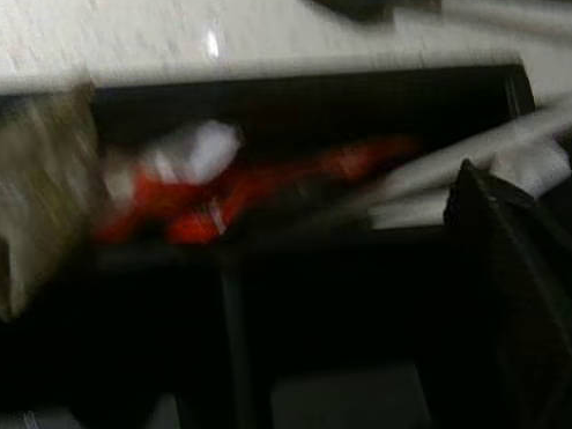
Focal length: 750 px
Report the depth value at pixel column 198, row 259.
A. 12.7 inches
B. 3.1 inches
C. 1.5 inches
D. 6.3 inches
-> D.
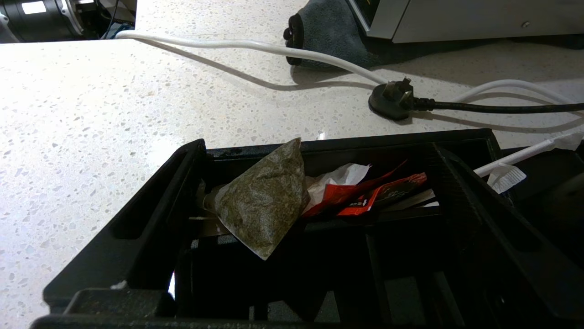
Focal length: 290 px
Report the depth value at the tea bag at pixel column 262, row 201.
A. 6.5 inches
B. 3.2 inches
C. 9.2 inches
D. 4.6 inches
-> D.
